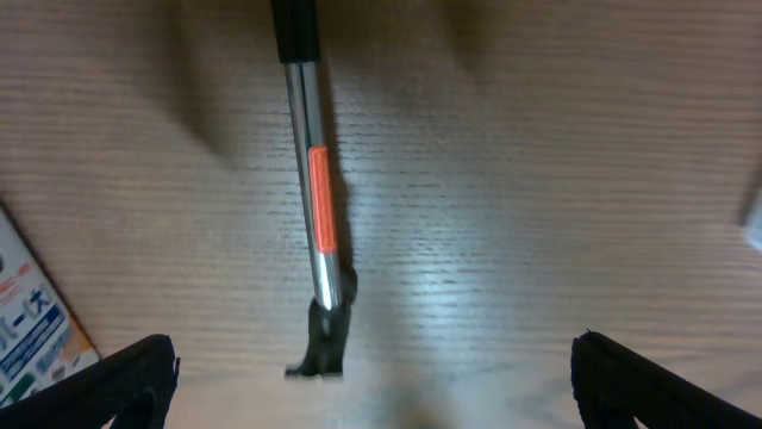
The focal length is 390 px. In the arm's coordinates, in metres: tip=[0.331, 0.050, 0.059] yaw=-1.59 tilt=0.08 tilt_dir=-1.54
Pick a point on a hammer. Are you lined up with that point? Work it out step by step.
Hammer: pixel (318, 227)
Going straight down, the gripper lands at: (368, 223)
Error right in the image ≈ -0.016 m
Error up in the image ≈ 0.015 m
Image right, in the arm's axes = (cos(yaw), sin(yaw)) = (cos(-1.59), sin(-1.59)) = (-0.019, -1.000)
Image up, in the arm's axes = (-sin(yaw), cos(yaw)) = (1.000, -0.019)
Move = error right × image right + error up × image up = -0.016 × (-0.019, -1.000) + 0.015 × (1.000, -0.019) = (0.015, 0.016) m
New position = tip + move = (0.331, 0.050) + (0.015, 0.016) = (0.346, 0.066) m
Distance to move = √(0.015² + 0.016²) = 0.022 m
Lined up (within 0.02 m)? 0.022 ≥ 0.02, so no
